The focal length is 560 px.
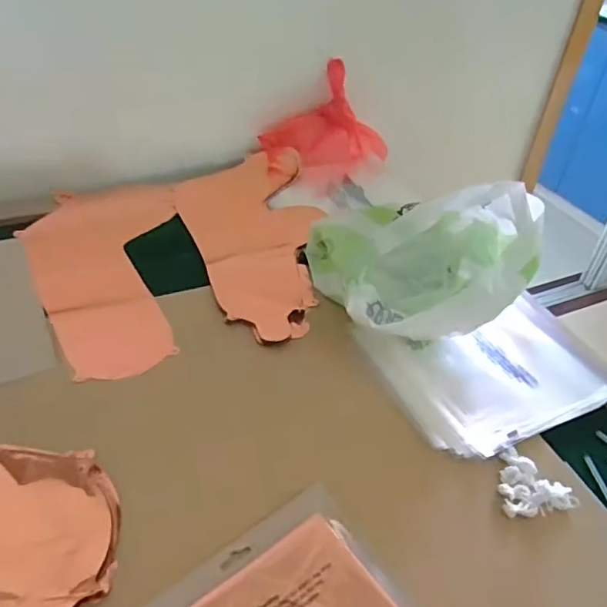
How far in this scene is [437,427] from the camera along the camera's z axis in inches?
23.07

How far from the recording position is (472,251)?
2.447 feet

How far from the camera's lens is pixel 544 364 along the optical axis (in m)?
0.660

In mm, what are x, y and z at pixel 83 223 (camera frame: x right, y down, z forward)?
(-333, -122, 843)

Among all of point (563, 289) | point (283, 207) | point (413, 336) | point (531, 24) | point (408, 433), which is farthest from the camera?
point (563, 289)

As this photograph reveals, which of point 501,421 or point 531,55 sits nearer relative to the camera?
point 501,421

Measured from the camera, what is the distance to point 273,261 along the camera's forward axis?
777 mm

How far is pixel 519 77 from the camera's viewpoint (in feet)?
4.287

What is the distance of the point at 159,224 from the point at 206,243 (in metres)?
0.116

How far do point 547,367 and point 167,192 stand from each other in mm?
633

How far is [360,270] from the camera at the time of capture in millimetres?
656

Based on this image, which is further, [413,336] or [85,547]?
[413,336]

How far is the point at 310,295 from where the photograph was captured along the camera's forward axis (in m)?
0.734

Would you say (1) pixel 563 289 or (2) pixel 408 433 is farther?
(1) pixel 563 289

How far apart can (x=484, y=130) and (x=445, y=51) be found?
21.5cm

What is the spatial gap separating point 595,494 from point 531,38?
1.080 metres

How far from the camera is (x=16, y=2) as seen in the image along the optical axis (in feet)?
2.527

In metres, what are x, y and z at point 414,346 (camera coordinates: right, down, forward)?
(0.134, 0.051, 0.670)

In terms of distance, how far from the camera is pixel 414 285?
0.748 metres

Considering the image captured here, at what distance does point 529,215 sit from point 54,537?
59.7cm

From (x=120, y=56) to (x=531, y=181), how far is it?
1066mm

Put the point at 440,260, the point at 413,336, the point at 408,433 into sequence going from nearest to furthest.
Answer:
the point at 408,433 → the point at 413,336 → the point at 440,260

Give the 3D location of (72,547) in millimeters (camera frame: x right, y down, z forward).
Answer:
(-188, 199, 454)
